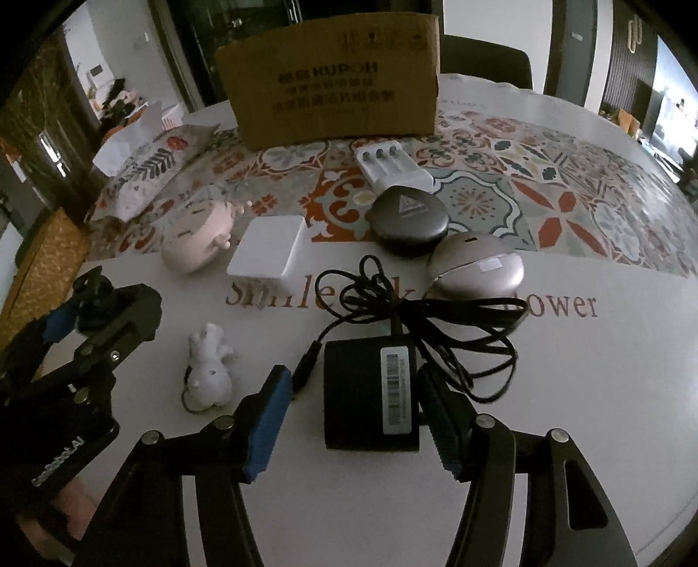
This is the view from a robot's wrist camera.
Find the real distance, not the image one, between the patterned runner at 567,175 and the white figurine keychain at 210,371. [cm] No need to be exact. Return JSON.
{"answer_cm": 39}
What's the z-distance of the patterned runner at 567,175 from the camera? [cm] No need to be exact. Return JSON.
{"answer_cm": 21}
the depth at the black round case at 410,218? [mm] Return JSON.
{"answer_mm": 159}
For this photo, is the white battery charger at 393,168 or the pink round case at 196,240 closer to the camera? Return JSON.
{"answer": "pink round case"}
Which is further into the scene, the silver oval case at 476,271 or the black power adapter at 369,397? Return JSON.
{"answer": "silver oval case"}
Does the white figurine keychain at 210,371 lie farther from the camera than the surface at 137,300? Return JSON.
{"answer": true}
